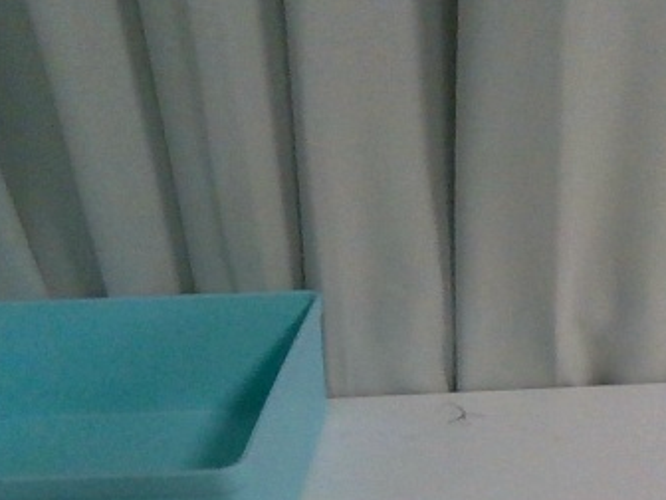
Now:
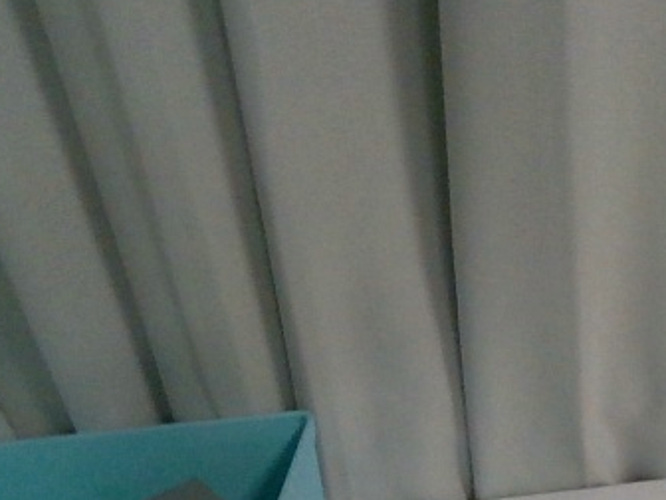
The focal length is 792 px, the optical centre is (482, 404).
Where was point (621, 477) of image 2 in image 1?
[587, 379]
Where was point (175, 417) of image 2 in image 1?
[198, 289]
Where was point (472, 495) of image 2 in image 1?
[454, 384]
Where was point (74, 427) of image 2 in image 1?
[106, 292]
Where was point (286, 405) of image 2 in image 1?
[297, 286]
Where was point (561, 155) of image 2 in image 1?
[555, 74]
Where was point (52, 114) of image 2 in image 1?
[121, 0]
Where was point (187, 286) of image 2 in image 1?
[223, 165]
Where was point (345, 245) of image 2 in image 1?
[364, 140]
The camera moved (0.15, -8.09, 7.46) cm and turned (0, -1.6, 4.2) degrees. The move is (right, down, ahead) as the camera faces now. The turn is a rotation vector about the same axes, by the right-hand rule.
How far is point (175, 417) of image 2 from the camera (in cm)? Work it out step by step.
Same point in image 1: (198, 289)
Lens distortion: small
Without the rotation = (198, 289) rotated by (0, 1.6, -4.2) degrees = (215, 310)
Shift in y = 310 - 417 = -107 px
Pixels from centre = 310 - 404 = -94 px
Depth = (focal length × move down - pixels from centre × move ahead) / shift = (792 × (-8.09) - (-94) × 7.46) / (-107) = (-6407.28 - (-701.24)) / (-107) = -5706.04 / (-107) = 53.3 cm
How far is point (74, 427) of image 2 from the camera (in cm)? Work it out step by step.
Same point in image 1: (106, 292)
Lens distortion: small
Without the rotation = (106, 292) rotated by (0, 1.6, -4.2) degrees = (126, 320)
Shift in y = 320 - 427 = -107 px
Pixels from centre = 320 - 404 = -84 px
Depth = (focal length × move down - pixels from centre × move ahead) / shift = (792 × (-8.09) - (-84) × 7.46) / (-107) = (-6407.28 - (-626.64)) / (-107) = -5780.64 / (-107) = 54.0 cm
